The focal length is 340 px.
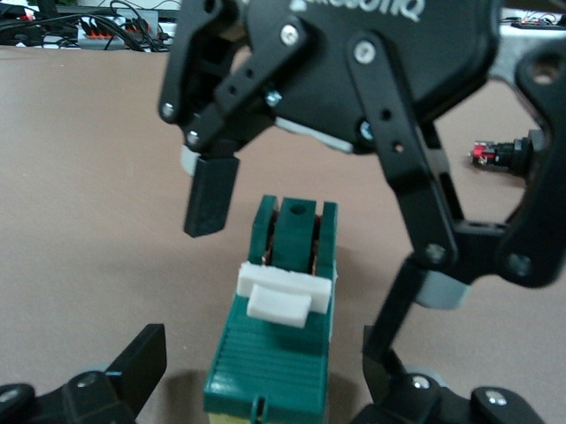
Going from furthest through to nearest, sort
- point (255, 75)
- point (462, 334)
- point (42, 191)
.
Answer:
point (42, 191)
point (462, 334)
point (255, 75)

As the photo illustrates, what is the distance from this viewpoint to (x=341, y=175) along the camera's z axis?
0.299 metres

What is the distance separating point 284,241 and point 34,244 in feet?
0.563

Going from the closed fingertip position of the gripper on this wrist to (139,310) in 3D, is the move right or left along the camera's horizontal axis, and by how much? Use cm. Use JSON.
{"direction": "left", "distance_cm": 6.7}

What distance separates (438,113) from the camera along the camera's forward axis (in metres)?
0.093

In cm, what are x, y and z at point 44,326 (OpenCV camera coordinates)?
(-12.1, 5.6, 17.1)

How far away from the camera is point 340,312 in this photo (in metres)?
0.183

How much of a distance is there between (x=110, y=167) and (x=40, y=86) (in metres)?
0.294

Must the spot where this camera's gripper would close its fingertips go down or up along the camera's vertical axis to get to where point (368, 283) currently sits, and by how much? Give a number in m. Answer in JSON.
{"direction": "up", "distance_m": 0.023}

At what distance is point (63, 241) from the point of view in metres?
0.221

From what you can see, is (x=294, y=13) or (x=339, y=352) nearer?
(x=294, y=13)

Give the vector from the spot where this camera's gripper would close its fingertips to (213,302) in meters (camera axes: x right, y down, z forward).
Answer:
(-0.029, -0.015, 0.022)

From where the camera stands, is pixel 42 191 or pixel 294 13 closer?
pixel 294 13

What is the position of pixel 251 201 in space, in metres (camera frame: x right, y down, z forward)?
(-0.026, -0.011, 0.263)

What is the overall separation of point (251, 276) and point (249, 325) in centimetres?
2.0

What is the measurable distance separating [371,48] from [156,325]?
132 mm

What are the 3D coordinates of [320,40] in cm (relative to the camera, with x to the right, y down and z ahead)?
(1.0, -5.3, 10.2)

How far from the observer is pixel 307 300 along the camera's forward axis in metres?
0.130

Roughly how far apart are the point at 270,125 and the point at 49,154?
279 mm

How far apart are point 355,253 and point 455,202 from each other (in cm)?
12.4

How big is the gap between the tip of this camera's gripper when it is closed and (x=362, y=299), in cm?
6.1

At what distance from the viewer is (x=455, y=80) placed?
8.6cm

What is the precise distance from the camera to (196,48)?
13.2 centimetres

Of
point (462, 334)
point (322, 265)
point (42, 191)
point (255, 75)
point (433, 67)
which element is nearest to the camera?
point (433, 67)

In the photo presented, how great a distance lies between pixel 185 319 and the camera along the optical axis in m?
0.177

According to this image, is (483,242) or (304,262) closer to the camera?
(483,242)

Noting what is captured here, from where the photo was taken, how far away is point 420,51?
88mm
